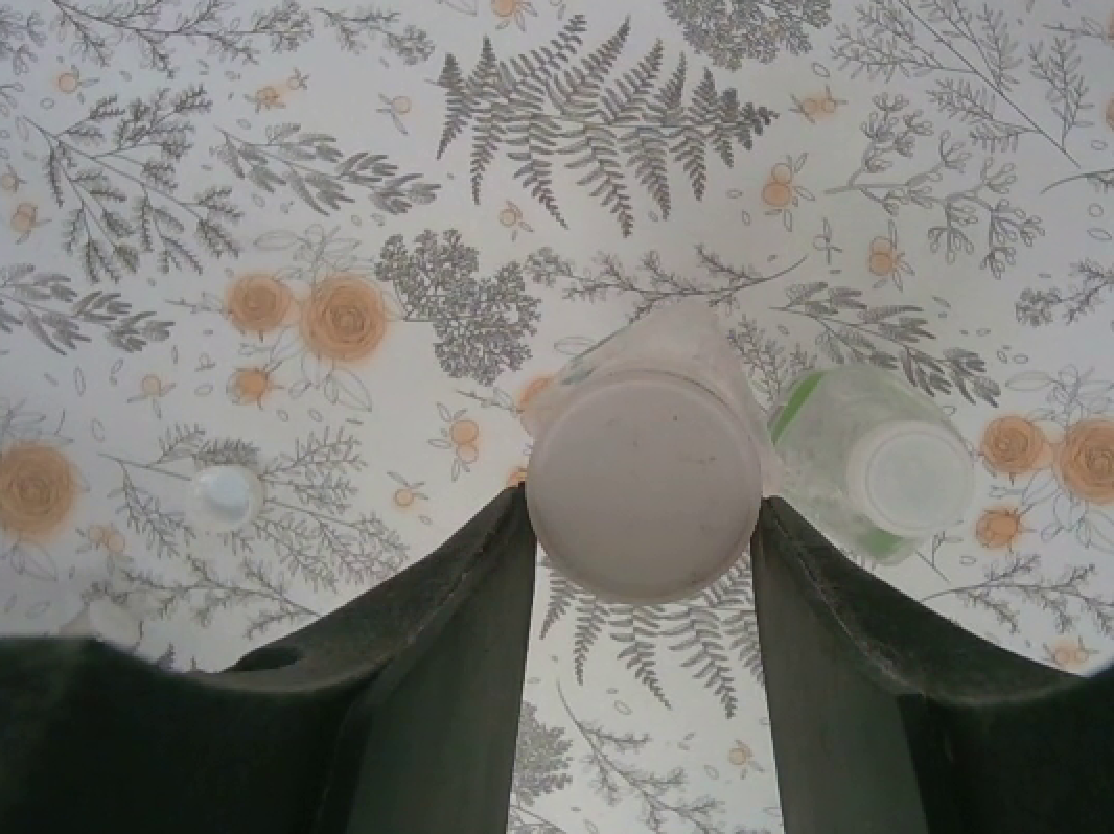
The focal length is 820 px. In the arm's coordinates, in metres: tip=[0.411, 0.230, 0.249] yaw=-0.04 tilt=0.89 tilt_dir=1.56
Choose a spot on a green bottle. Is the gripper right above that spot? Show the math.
Green bottle: at (878, 467)
Spot straight below the gripper: (644, 507)
Error right in the picture ≈ 0.061 m
Error up in the picture ≈ 0.003 m
Picture right, in the arm's axes = (cos(yaw), sin(yaw)) = (cos(-0.04), sin(-0.04)) = (0.999, -0.040)
Picture up, in the arm's axes = (-sin(yaw), cos(yaw)) = (0.040, 0.999)
Move = error right × picture right + error up × picture up = 0.061 × (0.999, -0.040) + 0.003 × (0.040, 0.999) = (0.061, 0.001) m
Target = tip + move = (0.411, 0.230) + (0.061, 0.001) = (0.472, 0.231) m
Length of the move = √(0.061² + 0.001²) = 0.061 m
Lined up (within 0.02 m)? 0.061 ≥ 0.02, so no
